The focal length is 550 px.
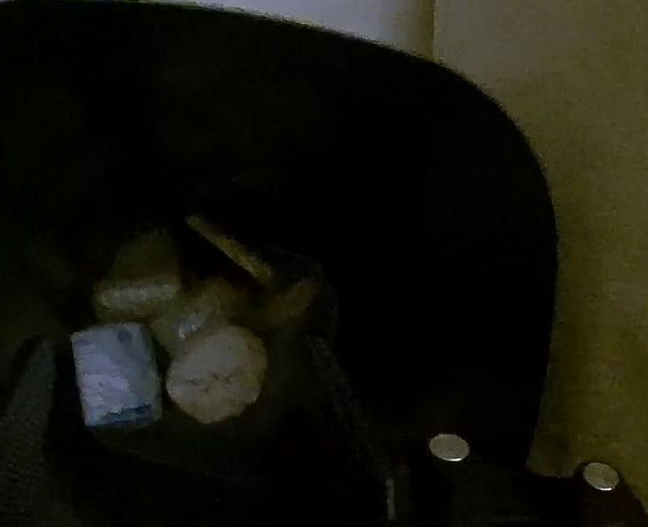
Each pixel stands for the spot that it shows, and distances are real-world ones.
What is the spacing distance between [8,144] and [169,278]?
19.3 centimetres

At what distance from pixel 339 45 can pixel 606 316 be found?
10.6 cm

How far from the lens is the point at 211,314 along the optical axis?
0.38 m

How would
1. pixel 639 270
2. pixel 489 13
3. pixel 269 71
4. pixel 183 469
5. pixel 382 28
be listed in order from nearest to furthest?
pixel 639 270
pixel 269 71
pixel 489 13
pixel 183 469
pixel 382 28

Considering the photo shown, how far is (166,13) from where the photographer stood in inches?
5.56

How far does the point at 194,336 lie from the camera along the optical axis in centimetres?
37.4

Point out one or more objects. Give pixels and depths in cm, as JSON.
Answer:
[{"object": "blue-white packet", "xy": [118, 375], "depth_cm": 35.9}, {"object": "black trash bin", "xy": [495, 179], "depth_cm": 15.5}]

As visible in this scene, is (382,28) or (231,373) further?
(382,28)

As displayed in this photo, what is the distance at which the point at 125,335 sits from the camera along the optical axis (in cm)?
36.4

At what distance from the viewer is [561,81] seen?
0.18 metres

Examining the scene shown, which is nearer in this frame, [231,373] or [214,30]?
[214,30]

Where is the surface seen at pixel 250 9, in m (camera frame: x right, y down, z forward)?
(-0.058, -0.223, 0.444)

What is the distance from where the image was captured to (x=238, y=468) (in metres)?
0.36

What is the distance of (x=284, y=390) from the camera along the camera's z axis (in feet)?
1.25

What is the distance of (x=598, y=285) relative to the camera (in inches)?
5.68

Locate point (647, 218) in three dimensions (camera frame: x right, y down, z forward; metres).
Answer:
(0.088, -0.009, 0.128)

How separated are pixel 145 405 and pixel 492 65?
30.4cm

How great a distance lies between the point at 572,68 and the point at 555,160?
0.107 feet
